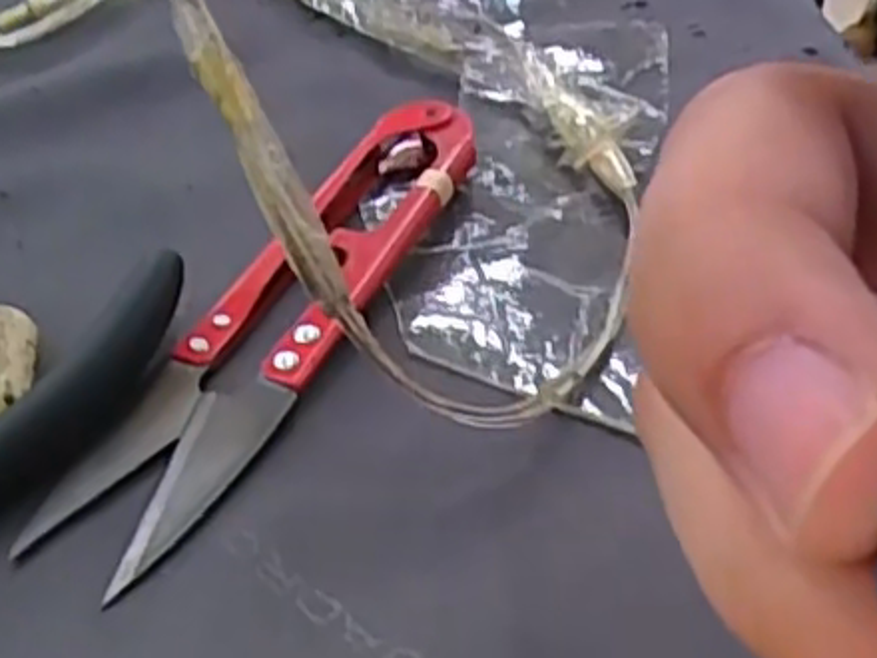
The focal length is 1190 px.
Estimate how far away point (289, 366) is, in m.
0.190
